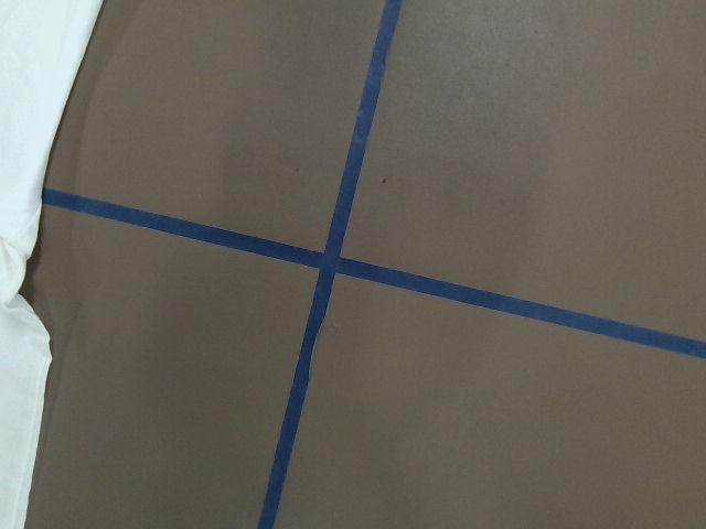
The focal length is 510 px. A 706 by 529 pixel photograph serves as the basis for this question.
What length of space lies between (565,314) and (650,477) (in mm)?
113

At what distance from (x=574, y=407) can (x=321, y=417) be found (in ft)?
0.511

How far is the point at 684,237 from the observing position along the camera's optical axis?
311 mm

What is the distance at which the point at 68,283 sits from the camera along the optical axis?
0.322 m

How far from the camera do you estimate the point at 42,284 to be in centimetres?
32.2

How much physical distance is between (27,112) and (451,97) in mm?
265

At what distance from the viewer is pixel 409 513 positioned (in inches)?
12.47

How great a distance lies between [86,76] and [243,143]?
0.356ft

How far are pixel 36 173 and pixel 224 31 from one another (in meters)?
0.147

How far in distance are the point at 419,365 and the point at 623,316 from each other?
128 mm

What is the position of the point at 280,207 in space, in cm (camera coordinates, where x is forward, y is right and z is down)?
(31.8, -4.6, -3.4)

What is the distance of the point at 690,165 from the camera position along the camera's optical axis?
311 millimetres

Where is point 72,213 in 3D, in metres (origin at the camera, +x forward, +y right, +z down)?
(0.321, -0.178, -0.031)

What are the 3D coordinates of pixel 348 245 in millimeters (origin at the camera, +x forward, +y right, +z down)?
(317, -4, -11)

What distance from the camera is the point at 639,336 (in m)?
0.312

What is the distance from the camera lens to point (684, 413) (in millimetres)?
312

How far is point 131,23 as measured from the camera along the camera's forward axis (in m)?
0.320

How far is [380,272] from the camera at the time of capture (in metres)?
0.316
